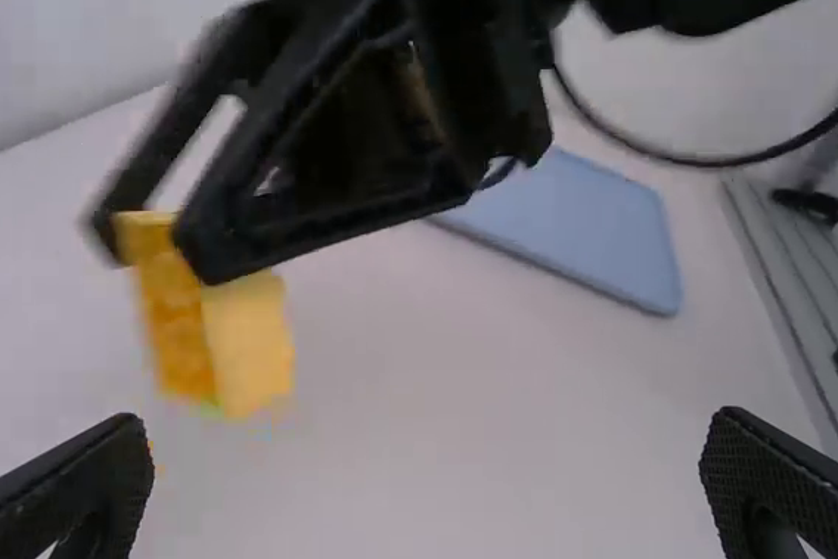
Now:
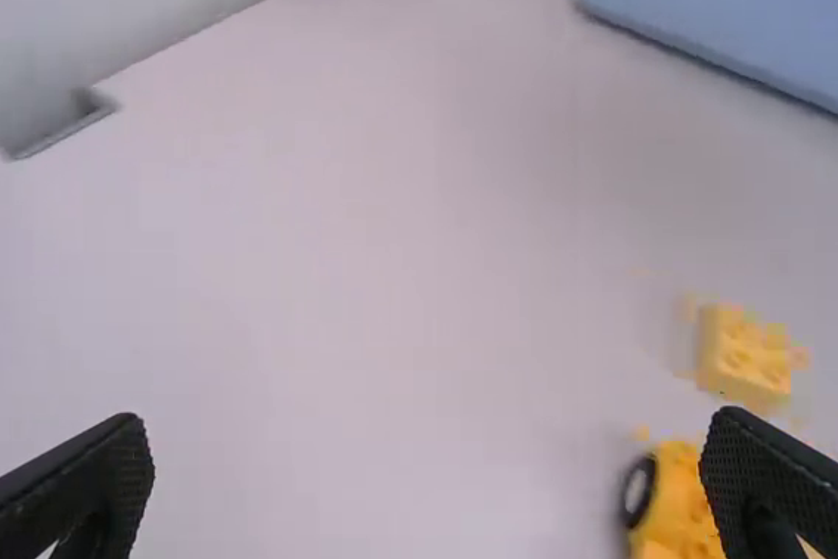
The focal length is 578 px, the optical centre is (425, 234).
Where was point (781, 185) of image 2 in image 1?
[484, 327]
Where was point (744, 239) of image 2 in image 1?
[456, 381]
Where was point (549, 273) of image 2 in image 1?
[283, 444]
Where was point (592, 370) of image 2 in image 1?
[324, 539]
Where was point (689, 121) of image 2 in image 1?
[409, 276]
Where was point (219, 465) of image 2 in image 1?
out of view
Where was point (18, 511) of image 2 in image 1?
on the gripper
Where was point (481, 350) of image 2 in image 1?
[212, 542]
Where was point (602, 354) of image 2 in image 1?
[334, 519]
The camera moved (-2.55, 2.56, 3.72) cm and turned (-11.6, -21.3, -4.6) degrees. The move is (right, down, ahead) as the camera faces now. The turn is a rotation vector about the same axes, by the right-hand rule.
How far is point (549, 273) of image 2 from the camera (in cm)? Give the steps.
Same point in image 1: (283, 444)
Lens distortion: small
Without the rotation = (283, 444) rotated by (11.6, 21.3, 4.6) degrees = (492, 312)
Parallax in x = 492 - 549 = -57 px
Pixels from centre = 492 - 425 = 67 px
Depth = (focal length * move right - pixels from centre * move ahead) / parallax = (578 * (-2.55) - 67 * 3.72) / (-57) = (-1473.9 - 249.24) / (-57) = -1723.14 / (-57) = 30.2 cm
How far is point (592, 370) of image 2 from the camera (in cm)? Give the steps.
Same point in image 1: (324, 539)
Lens distortion: small
Without the rotation = (324, 539) rotated by (11.6, 21.3, 4.6) degrees = (523, 401)
Parallax in x = 523 - 592 = -69 px
Pixels from centre = 523 - 425 = 98 px
Depth = (focal length * move right - pixels from centre * move ahead) / parallax = (578 * (-2.55) - 98 * 3.72) / (-69) = (-1473.9 - 364.56) / (-69) = -1838.46 / (-69) = 26.6 cm
